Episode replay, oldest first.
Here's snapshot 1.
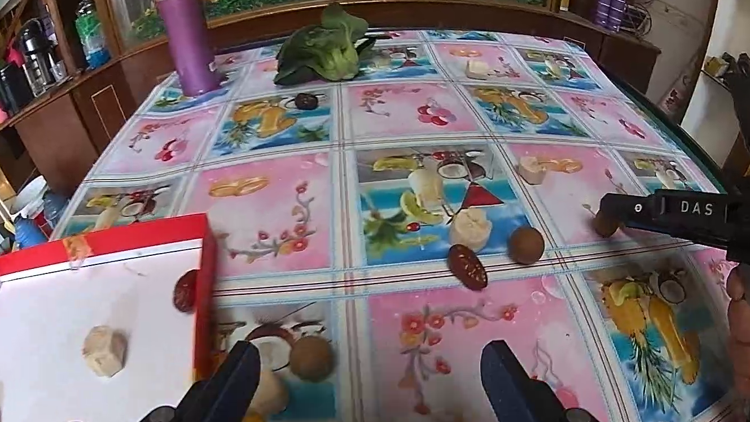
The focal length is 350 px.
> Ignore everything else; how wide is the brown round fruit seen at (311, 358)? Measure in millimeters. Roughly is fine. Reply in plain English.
Looks like 23 millimeters.
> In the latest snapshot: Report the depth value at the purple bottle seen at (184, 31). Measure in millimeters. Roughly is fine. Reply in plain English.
Maybe 354 millimeters.
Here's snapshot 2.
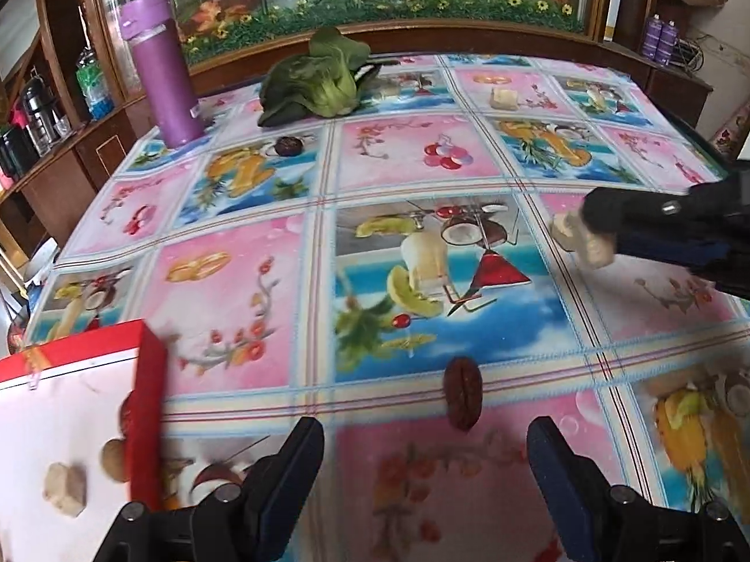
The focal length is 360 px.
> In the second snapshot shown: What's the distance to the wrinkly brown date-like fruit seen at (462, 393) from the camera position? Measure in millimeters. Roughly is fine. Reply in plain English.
I'd estimate 145 millimeters.
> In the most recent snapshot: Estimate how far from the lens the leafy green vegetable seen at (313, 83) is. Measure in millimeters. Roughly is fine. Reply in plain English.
It's roughly 273 millimeters from the lens.
